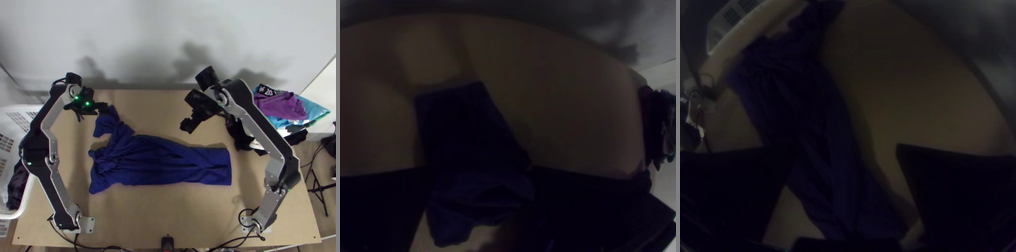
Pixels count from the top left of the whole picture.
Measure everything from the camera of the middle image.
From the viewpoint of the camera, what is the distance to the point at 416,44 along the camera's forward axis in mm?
152

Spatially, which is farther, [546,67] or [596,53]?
[596,53]

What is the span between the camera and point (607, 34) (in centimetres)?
38.0

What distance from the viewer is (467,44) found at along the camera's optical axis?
0.181 m

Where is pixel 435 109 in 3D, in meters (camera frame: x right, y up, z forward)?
(-0.069, 0.016, 0.144)

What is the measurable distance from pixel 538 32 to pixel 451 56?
16.0 cm

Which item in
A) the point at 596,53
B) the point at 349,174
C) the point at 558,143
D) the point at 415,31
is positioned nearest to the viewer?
the point at 349,174

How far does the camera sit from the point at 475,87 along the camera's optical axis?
0.551 feet

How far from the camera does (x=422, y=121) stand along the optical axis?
0.143 metres

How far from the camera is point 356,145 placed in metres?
0.112

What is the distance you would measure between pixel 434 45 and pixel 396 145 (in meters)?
0.125

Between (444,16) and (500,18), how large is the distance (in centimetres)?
8.5

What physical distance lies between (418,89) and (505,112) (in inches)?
4.09

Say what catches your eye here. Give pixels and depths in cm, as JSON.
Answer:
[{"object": "blue cloth", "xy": [462, 121], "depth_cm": 14.9}]

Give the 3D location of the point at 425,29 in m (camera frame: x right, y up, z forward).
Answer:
(-0.100, 0.124, 0.158)

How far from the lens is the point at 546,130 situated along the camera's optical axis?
0.216 m

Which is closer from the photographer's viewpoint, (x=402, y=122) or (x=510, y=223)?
(x=402, y=122)

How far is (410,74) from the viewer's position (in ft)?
0.484
